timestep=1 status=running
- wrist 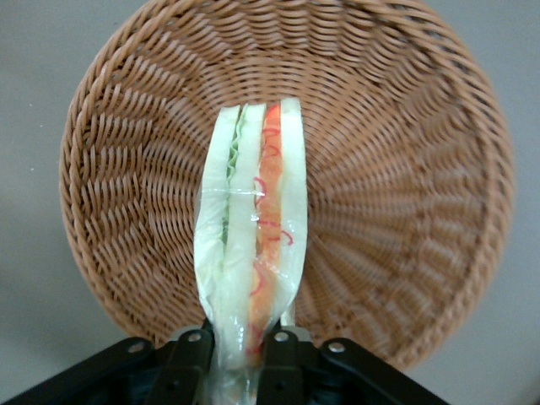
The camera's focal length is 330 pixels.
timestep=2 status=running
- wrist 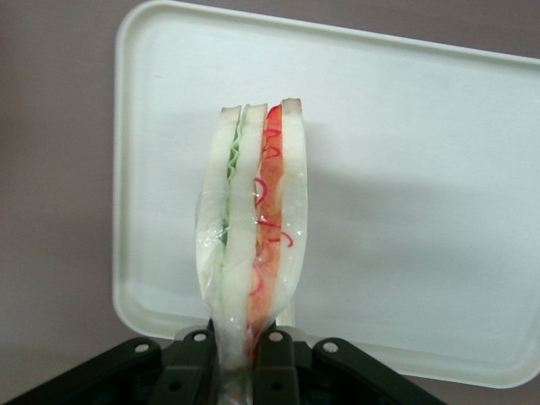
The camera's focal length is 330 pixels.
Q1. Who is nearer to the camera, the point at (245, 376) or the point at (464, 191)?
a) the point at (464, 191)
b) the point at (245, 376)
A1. b

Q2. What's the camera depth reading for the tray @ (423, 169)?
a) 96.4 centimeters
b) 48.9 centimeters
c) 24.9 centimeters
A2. c

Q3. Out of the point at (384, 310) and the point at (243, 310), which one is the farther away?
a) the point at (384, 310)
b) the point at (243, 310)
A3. a

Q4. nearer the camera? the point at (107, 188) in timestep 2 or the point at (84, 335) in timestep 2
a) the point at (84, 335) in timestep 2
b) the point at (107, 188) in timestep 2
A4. b

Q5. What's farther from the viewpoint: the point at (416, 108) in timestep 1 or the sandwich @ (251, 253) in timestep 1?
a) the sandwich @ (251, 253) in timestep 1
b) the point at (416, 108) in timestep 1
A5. b

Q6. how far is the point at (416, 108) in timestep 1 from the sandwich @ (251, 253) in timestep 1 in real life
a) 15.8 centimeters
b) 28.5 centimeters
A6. a

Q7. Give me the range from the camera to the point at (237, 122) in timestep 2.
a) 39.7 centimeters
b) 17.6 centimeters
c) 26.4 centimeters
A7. b

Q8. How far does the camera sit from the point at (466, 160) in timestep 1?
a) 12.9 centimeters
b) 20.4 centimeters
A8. b

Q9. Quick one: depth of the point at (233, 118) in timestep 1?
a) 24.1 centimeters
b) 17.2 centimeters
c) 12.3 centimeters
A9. b

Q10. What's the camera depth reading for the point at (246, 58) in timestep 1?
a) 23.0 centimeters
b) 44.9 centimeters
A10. a

